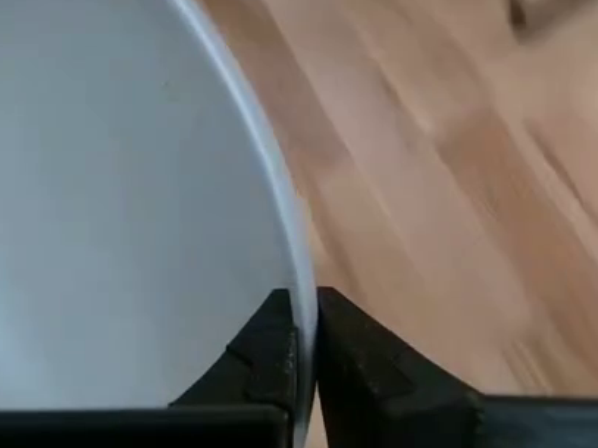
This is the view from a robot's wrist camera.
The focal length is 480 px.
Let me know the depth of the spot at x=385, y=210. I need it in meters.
Approximately 0.300 m
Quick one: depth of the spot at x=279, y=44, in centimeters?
Approximately 35.9 cm
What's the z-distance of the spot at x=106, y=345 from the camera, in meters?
Approximately 0.165 m
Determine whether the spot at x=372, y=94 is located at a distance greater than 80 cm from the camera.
No
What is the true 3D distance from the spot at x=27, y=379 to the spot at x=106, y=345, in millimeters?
Approximately 42 mm
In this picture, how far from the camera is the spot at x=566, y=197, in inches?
Approximately 10.3 in
